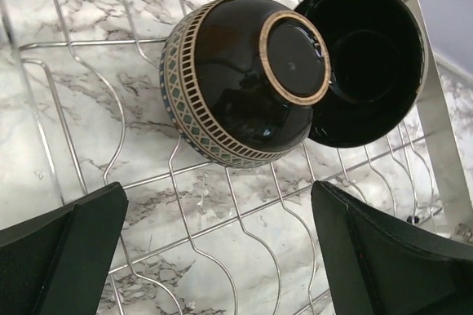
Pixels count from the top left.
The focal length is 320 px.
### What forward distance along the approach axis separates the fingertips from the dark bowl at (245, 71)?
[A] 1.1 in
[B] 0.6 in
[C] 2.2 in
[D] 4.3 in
C

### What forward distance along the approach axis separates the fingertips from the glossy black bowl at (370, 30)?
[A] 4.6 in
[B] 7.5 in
A

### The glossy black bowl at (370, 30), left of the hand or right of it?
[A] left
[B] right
B

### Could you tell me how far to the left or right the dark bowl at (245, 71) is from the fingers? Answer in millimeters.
13 mm to the right

